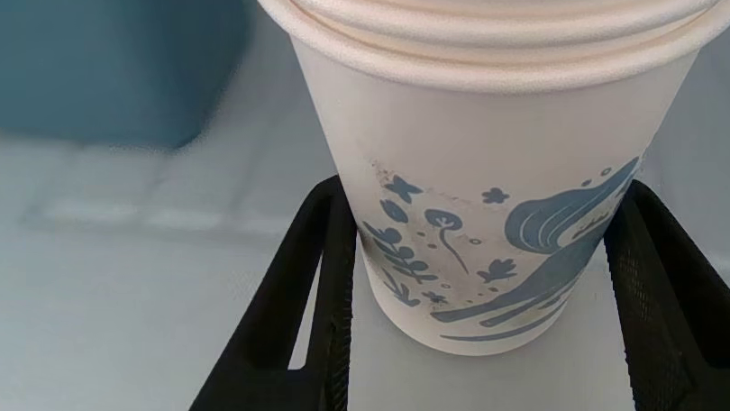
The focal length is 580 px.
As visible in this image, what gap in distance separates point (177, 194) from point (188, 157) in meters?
0.01

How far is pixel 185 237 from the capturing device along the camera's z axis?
0.590ft

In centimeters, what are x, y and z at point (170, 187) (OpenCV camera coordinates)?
(-6.1, -0.5, 19.2)

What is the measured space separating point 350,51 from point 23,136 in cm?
17.9

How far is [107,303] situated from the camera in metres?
0.17

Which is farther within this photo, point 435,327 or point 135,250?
point 135,250

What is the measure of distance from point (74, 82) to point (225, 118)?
45mm

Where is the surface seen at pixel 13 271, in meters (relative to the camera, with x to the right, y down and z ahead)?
(-0.101, 0.019, 0.180)

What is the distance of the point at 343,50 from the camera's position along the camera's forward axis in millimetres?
72

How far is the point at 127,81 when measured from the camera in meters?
0.18

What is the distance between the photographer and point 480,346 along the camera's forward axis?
5.54 inches

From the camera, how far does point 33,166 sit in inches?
8.03

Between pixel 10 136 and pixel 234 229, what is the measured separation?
92 millimetres

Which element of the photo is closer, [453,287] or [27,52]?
[453,287]

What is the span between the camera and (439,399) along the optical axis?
0.468ft

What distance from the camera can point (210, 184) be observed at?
191mm

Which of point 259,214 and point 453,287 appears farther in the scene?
point 259,214

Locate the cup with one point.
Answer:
(502, 166)
